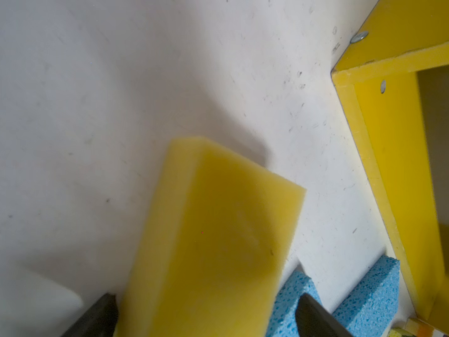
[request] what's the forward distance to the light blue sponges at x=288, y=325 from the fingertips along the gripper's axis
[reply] The gripper's remaining advance to be level with the light blue sponges at x=288, y=325 is 30 millimetres.
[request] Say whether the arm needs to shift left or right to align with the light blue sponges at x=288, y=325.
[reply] Relative to the end effector, the light blue sponges at x=288, y=325 falls on the right.
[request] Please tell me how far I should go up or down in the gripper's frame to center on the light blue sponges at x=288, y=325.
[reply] The TCP, moving up or down in the gripper's own frame to center on the light blue sponges at x=288, y=325, needs to go 65 millimetres down.
